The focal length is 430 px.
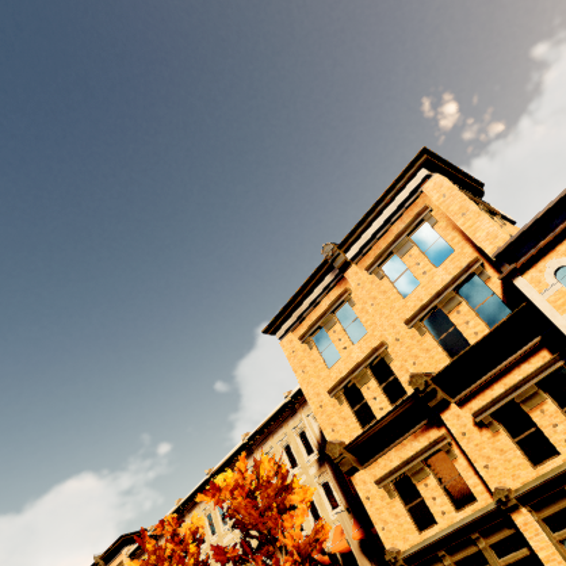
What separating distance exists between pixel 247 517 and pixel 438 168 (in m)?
16.6

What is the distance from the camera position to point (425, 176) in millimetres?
17620

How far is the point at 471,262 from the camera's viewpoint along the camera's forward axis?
52.3ft

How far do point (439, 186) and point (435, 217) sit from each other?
121cm

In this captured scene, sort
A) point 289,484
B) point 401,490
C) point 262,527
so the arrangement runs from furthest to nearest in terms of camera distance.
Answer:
1. point 289,484
2. point 262,527
3. point 401,490

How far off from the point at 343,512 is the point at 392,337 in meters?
10.9

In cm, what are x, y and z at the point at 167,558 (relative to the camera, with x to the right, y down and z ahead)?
(-656, 1543, 2463)

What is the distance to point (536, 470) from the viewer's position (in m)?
14.0

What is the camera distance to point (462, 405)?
623 inches

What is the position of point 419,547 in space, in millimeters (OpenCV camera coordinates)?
(4713, 9256, 15868)

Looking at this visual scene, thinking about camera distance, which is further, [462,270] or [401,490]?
[401,490]

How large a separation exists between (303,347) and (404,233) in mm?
7365

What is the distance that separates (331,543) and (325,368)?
10.7 m

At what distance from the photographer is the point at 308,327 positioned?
69.3ft

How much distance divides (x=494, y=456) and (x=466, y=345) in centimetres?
367

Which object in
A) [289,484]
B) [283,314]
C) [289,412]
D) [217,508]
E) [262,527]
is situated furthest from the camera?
[217,508]

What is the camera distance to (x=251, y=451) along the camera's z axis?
29.3 metres

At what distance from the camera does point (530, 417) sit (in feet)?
47.3

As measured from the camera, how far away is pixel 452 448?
1591 cm

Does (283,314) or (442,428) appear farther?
(283,314)

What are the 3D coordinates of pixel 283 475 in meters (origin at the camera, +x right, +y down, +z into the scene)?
(-0.03, 8.44, 19.38)

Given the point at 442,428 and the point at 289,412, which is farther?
the point at 289,412

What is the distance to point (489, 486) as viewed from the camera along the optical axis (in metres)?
14.7
